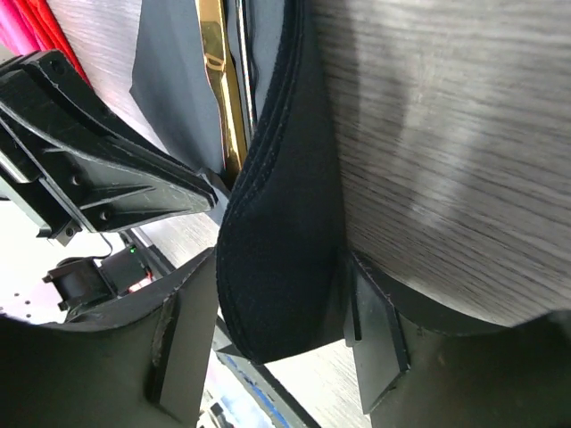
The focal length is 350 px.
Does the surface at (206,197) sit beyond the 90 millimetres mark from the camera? Yep
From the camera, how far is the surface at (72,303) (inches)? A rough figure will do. 19 inches
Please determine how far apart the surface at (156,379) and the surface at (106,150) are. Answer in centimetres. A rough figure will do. 15 centimetres
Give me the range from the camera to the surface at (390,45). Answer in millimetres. 91 millimetres
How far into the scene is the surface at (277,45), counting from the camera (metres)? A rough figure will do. 0.12 metres
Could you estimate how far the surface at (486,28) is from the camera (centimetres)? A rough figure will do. 7 centimetres
